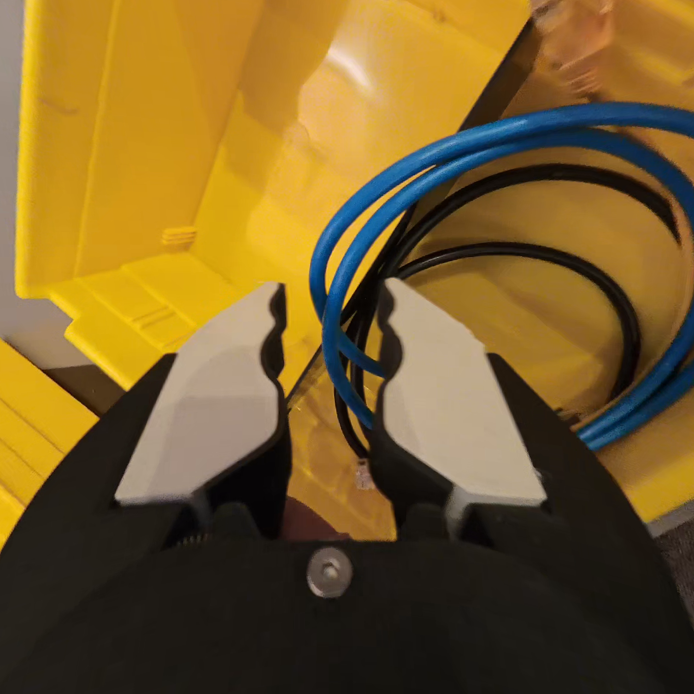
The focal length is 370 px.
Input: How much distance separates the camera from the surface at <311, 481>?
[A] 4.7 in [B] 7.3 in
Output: [B]
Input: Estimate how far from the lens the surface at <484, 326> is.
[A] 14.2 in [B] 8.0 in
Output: [B]
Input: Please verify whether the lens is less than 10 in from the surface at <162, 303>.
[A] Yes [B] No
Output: [A]
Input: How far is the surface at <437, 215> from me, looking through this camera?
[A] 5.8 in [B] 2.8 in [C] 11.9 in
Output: [A]
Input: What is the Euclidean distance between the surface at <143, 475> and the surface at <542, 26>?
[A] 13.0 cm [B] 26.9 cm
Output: [A]
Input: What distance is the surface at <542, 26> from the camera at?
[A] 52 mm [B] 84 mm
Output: [B]
